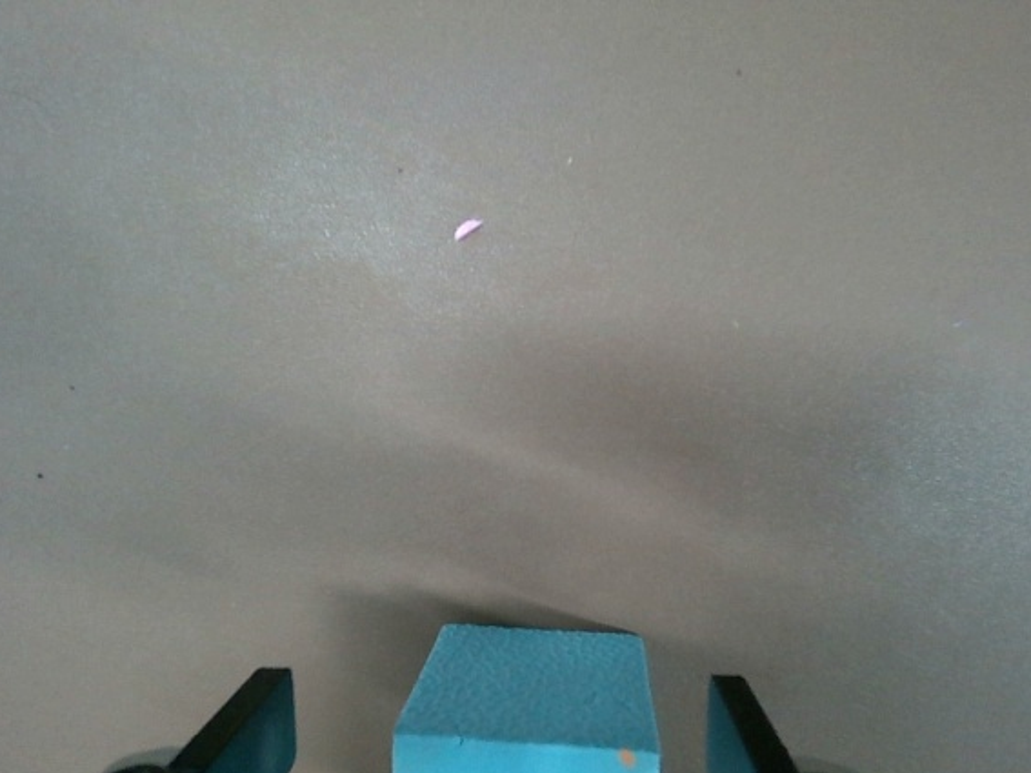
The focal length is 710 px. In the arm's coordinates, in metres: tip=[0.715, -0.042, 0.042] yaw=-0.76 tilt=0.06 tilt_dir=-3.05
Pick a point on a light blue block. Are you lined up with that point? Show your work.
Light blue block: pixel (526, 732)
Where the gripper would land: (501, 710)
Offset right in the picture ≈ 0.006 m
Offset up in the picture ≈ -0.001 m
Picture right, in the arm's axes = (cos(yaw), sin(yaw)) = (cos(-0.76), sin(-0.76)) = (0.725, -0.689)
Picture up, in the arm's axes = (-sin(yaw), cos(yaw)) = (0.689, 0.725)
Move = offset right · picture right + offset up · picture up = 0.006 · (0.725, -0.689) + (-0.001) · (0.689, 0.725) = (0.004, -0.005) m
Target = tip + move = (0.715, -0.042) + (0.004, -0.005) = (0.719, -0.047) m
Distance to move = √(0.004² + (-0.005)²) = 0.006 m
Lined up (within 0.02 m)? 0.006 < 0.02, so yes
